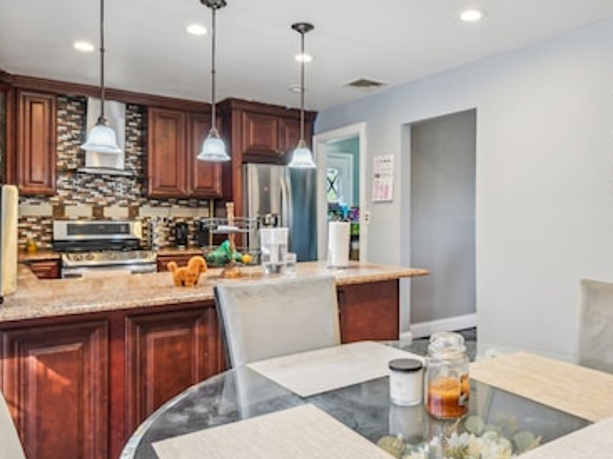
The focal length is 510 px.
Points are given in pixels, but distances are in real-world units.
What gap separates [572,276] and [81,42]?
11.5 ft

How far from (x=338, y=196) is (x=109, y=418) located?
5260 mm

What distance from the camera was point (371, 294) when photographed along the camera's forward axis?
3002 millimetres

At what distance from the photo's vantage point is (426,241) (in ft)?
16.0

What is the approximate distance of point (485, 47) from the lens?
332cm

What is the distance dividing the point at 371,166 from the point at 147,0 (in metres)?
2.44

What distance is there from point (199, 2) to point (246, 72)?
132 cm

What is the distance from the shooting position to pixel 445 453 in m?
0.98

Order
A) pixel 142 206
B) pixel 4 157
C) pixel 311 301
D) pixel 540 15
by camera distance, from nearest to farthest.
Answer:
pixel 311 301 < pixel 540 15 < pixel 4 157 < pixel 142 206

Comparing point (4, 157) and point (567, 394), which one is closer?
point (567, 394)

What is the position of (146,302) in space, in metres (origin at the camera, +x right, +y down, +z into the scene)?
(-0.63, 0.29, 2.19)

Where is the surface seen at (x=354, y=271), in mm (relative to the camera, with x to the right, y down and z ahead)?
(299, 244, 3032)

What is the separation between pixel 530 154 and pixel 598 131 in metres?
0.47

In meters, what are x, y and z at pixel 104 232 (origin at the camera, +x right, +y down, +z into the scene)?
(-1.80, 0.02, 4.96)

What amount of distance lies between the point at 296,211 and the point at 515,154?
247 centimetres

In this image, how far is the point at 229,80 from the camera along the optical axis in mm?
4409

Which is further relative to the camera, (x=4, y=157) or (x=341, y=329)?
(x=4, y=157)

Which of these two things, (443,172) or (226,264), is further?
(443,172)

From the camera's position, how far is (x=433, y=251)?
4.94 meters

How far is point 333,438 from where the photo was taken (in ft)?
3.50

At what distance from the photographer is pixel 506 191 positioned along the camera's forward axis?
3.39 metres

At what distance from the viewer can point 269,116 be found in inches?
206

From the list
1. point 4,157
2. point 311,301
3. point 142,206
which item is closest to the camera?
point 311,301
